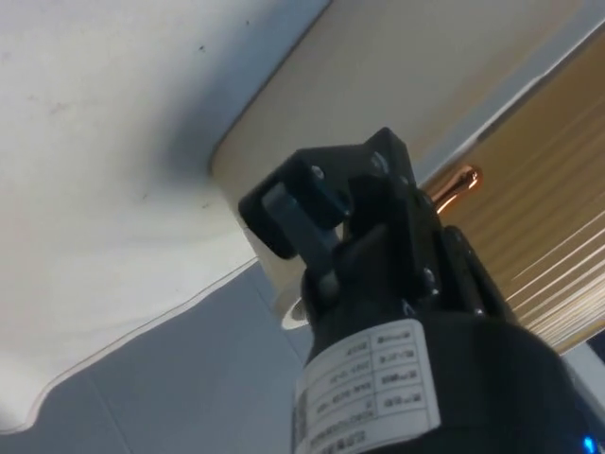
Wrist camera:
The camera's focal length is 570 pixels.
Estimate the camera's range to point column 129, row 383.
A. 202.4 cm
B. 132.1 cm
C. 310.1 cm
B
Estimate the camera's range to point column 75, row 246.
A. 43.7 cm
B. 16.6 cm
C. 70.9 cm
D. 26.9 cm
A
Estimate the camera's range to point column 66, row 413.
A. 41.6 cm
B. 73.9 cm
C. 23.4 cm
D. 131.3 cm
D
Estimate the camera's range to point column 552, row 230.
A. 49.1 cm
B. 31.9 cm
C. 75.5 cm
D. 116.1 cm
B
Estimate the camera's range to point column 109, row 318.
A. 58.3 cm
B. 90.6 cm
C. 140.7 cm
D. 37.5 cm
A
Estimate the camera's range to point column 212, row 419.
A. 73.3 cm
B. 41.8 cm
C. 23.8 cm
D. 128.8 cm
D
